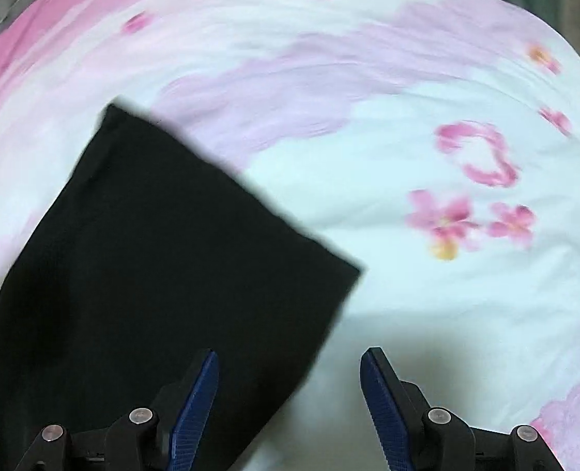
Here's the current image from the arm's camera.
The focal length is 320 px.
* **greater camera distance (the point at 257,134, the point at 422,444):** the point at 257,134
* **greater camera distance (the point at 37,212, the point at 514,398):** the point at 37,212
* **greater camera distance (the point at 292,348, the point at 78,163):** the point at 78,163
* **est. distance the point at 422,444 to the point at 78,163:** 33.8 centimeters
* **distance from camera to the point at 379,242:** 21.2 centimeters
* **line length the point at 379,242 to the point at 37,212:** 34.7 centimeters
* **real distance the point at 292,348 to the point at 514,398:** 15.4 centimeters
